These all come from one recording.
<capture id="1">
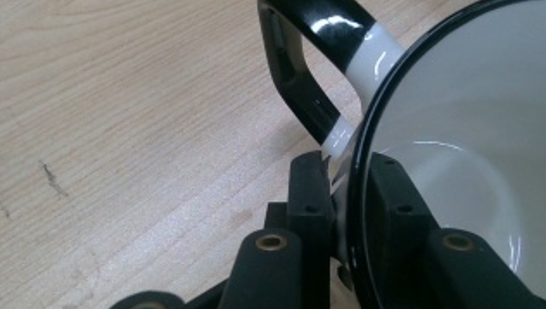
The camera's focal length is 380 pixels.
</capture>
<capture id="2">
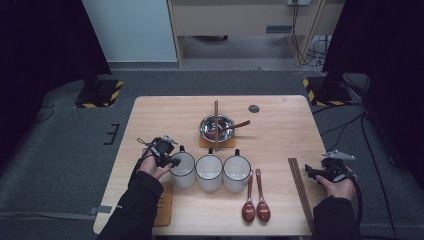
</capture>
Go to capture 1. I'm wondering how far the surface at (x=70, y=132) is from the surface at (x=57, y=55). 1.4in
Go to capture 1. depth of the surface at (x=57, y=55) 6.7in
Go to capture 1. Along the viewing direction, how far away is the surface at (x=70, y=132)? 6.4in
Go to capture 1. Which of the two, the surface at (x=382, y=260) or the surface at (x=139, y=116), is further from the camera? the surface at (x=139, y=116)
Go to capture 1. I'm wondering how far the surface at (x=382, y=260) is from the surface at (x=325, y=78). 4.1in
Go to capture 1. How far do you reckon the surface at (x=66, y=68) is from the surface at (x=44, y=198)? 2.2in
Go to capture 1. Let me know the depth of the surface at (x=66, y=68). 6.7in
